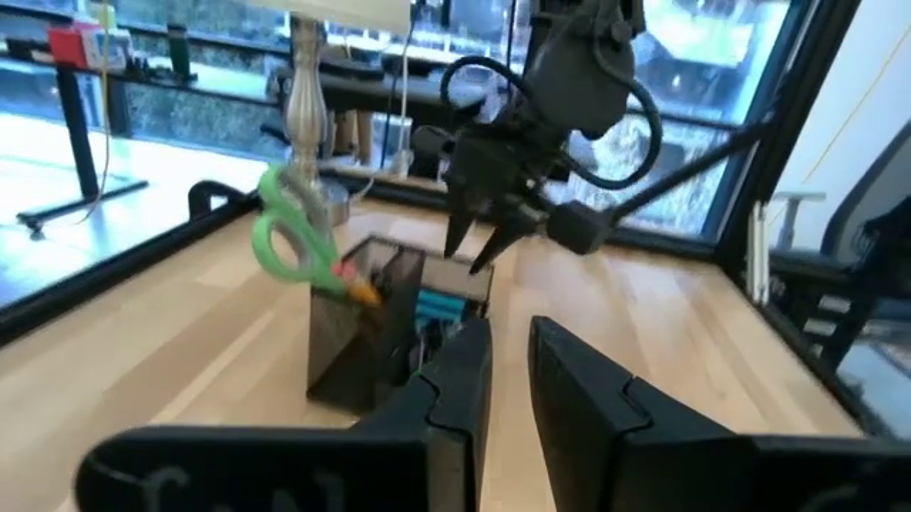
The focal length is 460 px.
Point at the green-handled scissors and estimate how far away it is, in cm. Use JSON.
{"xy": [295, 218], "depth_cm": 28.1}
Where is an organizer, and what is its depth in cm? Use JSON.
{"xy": [359, 367], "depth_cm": 33.6}
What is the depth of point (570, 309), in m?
0.541
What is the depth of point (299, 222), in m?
0.284
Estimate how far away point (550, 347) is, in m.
0.088
